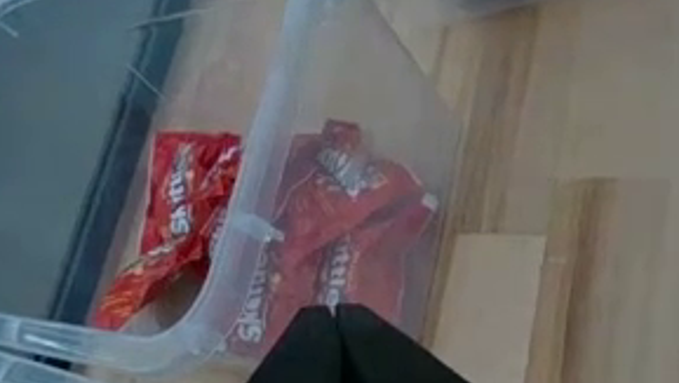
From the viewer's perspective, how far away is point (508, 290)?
33.1cm

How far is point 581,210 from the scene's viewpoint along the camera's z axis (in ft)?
1.078

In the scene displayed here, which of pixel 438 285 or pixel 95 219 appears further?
pixel 95 219

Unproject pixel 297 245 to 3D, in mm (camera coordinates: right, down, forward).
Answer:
(-15, 19, 264)

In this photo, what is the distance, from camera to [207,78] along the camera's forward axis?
51.5cm

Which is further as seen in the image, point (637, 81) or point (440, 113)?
point (440, 113)

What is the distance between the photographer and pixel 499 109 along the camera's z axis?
373mm

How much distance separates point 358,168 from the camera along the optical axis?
0.309m

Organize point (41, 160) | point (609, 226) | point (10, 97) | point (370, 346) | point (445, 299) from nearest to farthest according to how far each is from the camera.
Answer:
point (370, 346), point (609, 226), point (445, 299), point (10, 97), point (41, 160)

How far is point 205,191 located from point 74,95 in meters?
0.116

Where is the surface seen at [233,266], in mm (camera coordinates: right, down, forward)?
(-32, 22, 224)

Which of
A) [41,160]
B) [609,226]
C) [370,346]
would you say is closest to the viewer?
[370,346]

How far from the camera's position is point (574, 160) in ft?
1.116

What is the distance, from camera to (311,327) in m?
0.096

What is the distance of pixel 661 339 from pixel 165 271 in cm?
24.2

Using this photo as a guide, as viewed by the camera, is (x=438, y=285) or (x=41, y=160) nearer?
(x=438, y=285)

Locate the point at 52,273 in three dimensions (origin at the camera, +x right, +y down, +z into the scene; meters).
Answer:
(-0.185, 0.053, 0.470)

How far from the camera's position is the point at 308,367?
8.3 cm

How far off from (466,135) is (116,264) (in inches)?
9.57

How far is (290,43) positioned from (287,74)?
0.013 meters

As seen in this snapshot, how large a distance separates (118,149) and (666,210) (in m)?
0.347

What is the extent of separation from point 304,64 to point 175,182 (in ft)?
0.726

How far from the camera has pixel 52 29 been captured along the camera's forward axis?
41.9cm
